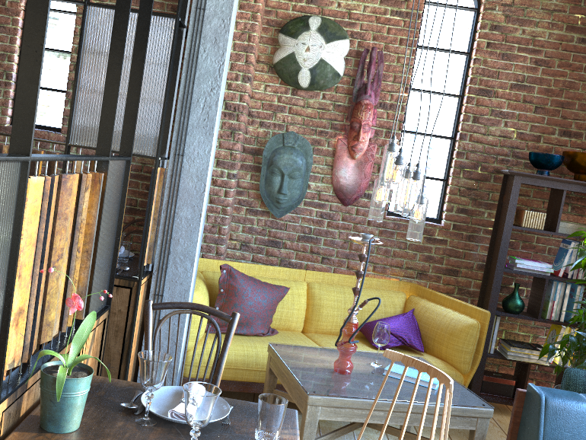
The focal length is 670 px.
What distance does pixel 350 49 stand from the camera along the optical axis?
4847 mm

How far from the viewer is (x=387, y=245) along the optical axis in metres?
4.98

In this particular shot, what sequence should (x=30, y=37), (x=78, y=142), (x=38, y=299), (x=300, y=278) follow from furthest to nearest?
(x=300, y=278), (x=78, y=142), (x=38, y=299), (x=30, y=37)

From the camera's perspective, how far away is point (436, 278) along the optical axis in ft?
16.4

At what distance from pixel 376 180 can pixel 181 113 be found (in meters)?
1.06

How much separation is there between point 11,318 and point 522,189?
13.5 ft

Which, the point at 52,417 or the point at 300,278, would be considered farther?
the point at 300,278

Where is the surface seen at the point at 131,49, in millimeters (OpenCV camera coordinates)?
(-762, -803, 3101)

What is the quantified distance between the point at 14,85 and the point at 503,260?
12.3 ft

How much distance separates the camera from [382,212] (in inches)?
138

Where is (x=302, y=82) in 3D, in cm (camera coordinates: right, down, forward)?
(6, -98, 478)

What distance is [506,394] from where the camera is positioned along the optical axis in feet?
15.8

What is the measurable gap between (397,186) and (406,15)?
2053 mm

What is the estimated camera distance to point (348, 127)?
4845 mm

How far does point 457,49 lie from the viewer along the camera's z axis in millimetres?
4988

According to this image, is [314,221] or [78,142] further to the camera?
[314,221]

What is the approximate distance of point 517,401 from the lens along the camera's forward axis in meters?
2.61

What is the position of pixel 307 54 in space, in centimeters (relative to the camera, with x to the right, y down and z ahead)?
(10, -116, 471)

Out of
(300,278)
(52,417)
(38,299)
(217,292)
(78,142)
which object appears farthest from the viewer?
(300,278)

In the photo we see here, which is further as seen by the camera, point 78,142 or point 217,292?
point 217,292

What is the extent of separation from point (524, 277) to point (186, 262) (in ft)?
9.00

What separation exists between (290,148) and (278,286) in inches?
40.6

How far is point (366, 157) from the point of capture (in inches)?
191
